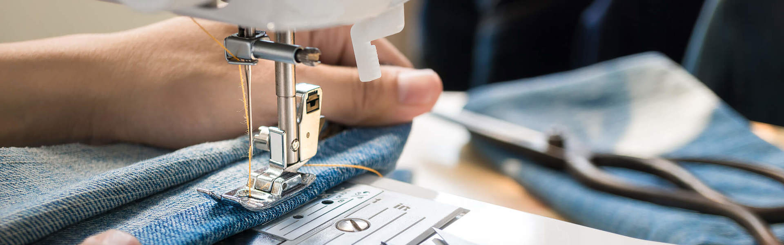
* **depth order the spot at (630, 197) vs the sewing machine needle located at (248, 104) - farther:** The spot at (630, 197).
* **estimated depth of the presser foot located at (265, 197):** 217 millimeters.
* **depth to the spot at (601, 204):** 268 millimeters.
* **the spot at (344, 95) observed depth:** 292 millimeters.
